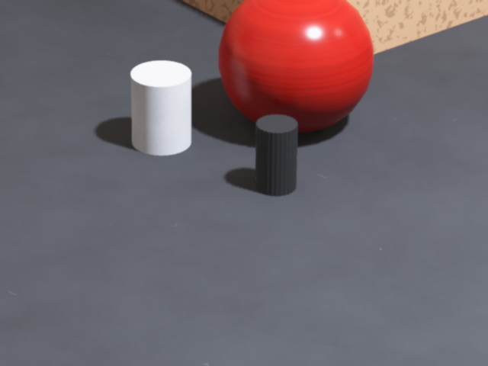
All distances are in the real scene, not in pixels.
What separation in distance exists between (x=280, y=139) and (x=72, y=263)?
0.346 ft

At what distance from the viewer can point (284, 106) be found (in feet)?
2.947

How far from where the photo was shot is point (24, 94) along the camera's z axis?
0.961 m

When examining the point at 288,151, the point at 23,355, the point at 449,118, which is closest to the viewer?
the point at 23,355

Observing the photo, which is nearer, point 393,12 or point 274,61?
point 274,61

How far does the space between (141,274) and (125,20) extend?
25.0cm

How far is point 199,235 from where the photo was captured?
2.775 feet

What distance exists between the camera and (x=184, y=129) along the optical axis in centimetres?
90.8

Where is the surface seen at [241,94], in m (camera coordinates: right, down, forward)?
(-0.001, -0.039, 0.906)

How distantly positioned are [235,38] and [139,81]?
4.7 cm

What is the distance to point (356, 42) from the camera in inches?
35.50

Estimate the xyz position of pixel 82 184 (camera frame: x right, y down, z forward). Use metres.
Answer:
(-0.069, 0.000, 0.884)

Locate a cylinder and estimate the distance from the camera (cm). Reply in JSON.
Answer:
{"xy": [161, 107], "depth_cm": 89.7}

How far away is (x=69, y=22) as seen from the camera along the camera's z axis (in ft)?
3.394

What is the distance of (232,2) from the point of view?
102.7 centimetres

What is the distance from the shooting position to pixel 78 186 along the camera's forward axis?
0.882 metres
